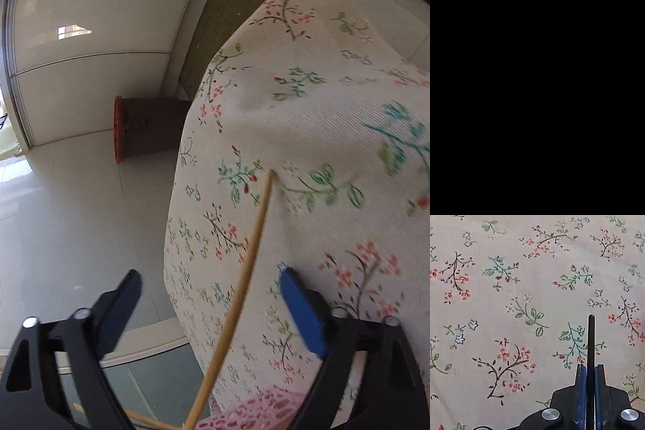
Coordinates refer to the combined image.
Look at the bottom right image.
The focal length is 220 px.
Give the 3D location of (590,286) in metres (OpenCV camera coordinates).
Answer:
(0.064, -0.044, 0.262)

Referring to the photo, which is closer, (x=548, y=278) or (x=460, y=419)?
(x=460, y=419)

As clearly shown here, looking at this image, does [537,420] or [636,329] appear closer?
[537,420]

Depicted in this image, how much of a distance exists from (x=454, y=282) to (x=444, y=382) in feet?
0.335

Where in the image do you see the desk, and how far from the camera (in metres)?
(485, 285), 0.231 metres

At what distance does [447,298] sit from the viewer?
215 mm

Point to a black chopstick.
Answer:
(591, 342)

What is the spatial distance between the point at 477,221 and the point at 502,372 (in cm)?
19.1

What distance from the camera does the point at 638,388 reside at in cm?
22.4

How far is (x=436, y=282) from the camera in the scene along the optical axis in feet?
0.717

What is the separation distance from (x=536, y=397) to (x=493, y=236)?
194 millimetres

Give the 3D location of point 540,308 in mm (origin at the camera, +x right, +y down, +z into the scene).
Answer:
(3, -15, 236)

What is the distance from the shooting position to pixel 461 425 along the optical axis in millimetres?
174

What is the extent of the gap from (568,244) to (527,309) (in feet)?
0.377

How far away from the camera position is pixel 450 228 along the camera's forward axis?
9.78 inches

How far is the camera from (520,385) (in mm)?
201

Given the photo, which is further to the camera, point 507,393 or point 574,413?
point 507,393

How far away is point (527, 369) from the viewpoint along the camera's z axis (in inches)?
8.19

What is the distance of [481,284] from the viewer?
230 millimetres
